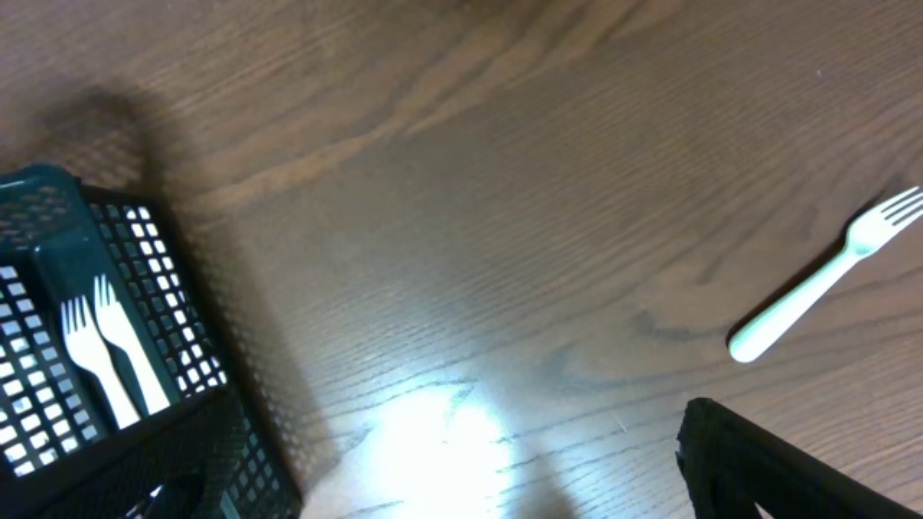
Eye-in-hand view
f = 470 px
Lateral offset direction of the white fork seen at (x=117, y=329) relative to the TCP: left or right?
left
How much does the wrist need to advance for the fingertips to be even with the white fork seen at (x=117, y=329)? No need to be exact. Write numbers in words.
twenty-one centimetres
